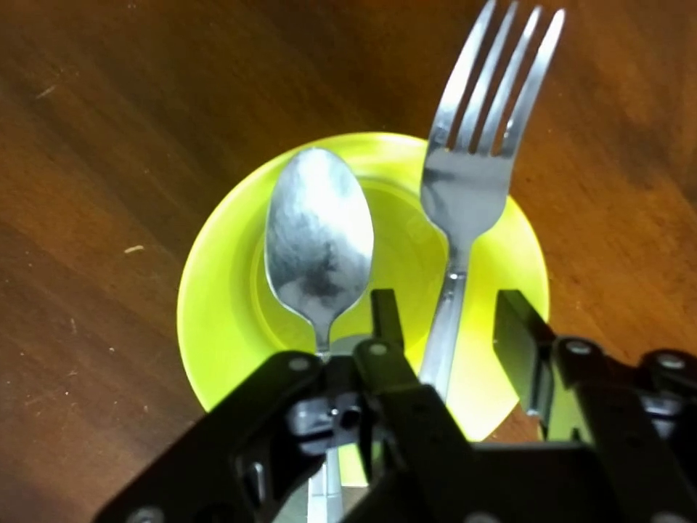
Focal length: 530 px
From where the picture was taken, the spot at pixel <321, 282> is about 164 mm away.
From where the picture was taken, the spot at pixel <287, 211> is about 158 mm away.
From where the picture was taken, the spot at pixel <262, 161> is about 199 mm away.
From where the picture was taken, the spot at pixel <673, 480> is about 76 mm away.
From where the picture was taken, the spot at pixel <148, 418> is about 222 mm away.
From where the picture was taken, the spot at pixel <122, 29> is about 183 mm away.
